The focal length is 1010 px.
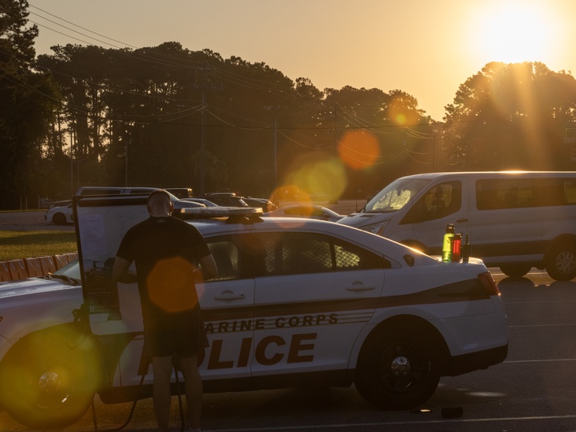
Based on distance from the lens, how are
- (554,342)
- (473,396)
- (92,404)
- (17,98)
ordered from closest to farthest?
(92,404), (473,396), (554,342), (17,98)

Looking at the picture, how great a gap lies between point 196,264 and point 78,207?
41.3 inches

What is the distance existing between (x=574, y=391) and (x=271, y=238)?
3172 mm

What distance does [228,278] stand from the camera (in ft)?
26.6

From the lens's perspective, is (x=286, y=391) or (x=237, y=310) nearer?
(x=237, y=310)

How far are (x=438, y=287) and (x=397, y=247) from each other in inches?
19.1

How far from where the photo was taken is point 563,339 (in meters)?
12.4

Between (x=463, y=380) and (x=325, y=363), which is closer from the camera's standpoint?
(x=325, y=363)

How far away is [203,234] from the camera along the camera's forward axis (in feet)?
26.6

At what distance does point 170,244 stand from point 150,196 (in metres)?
0.40

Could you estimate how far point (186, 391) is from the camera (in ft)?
23.5

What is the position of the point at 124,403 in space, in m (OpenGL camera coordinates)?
(-1.45, -1.67, -8.91)

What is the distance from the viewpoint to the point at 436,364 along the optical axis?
8.42 m

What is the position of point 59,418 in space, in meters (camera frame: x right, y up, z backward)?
(-1.76, -1.56, -7.73)

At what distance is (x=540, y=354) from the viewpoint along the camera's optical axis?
11272mm

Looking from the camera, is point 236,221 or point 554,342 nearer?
point 236,221

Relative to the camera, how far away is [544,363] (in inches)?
420

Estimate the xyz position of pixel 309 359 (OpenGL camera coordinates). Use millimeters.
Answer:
(175, -1159, -8179)

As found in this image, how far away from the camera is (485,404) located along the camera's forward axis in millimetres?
8666

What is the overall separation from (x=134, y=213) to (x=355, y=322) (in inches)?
79.4

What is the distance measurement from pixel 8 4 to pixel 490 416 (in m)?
74.7

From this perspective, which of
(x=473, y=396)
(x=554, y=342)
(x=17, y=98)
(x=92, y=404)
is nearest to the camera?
(x=92, y=404)

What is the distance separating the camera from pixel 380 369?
328 inches
